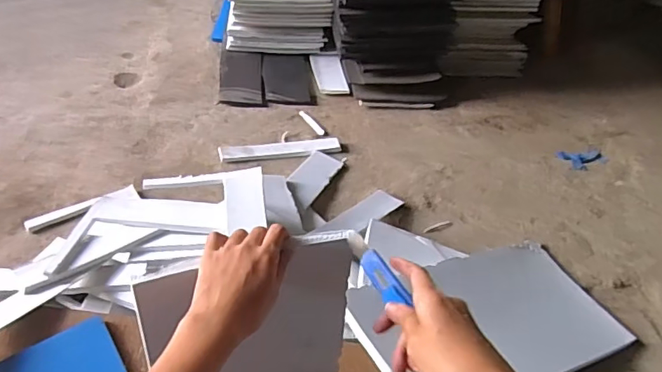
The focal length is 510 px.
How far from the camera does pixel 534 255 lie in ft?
3.21

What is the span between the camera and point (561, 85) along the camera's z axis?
152.8 cm

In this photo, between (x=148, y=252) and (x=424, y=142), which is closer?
(x=148, y=252)

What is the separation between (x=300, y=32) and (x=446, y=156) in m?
0.57

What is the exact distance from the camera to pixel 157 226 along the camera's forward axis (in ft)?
2.83

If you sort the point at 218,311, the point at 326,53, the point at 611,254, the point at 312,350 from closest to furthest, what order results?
1. the point at 218,311
2. the point at 312,350
3. the point at 611,254
4. the point at 326,53

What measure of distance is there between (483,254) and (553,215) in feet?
0.89

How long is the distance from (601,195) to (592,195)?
0.073ft

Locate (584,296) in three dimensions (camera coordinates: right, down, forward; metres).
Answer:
(0.428, 0.188, 0.938)

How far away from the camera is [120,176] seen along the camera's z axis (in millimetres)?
1065

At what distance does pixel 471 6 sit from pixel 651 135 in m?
0.57

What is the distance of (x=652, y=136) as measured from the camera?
1.39m

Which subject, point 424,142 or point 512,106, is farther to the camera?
point 512,106

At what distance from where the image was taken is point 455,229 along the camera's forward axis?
3.440 feet

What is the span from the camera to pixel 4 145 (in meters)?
1.11

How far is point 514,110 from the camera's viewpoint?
1440 millimetres

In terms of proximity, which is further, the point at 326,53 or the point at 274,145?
the point at 326,53

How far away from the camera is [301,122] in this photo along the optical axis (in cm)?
128.6

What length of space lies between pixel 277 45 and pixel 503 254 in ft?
2.92

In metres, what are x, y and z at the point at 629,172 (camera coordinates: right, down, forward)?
(0.688, -0.034, 1.274)

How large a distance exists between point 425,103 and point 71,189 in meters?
0.91

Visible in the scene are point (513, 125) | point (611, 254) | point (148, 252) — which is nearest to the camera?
point (148, 252)

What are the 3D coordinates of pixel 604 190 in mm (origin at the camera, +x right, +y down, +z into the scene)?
(600, 6, 1210)
